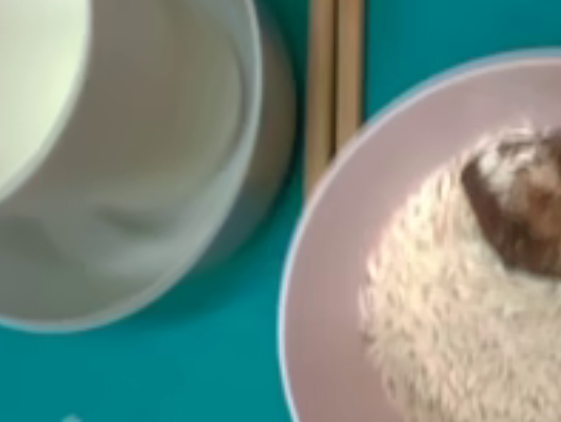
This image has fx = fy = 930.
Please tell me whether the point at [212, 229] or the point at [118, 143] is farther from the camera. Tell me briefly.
Looks like the point at [212, 229].
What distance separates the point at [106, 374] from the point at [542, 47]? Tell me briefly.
About 15.9 cm apart.
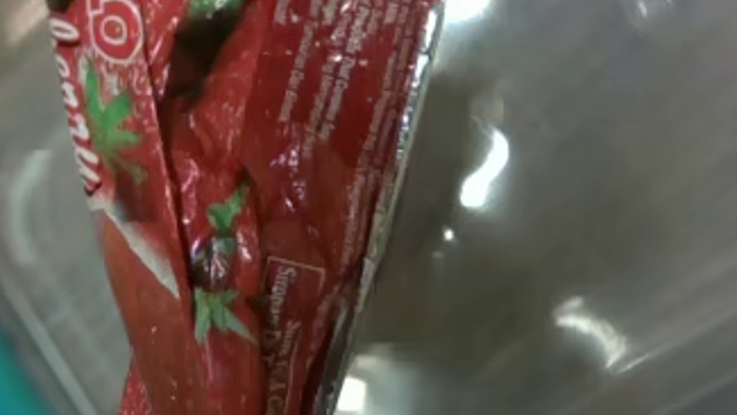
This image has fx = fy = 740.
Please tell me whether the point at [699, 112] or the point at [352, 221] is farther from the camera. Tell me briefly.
Looks like the point at [699, 112].
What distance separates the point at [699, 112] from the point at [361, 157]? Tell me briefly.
About 16.0 cm apart.
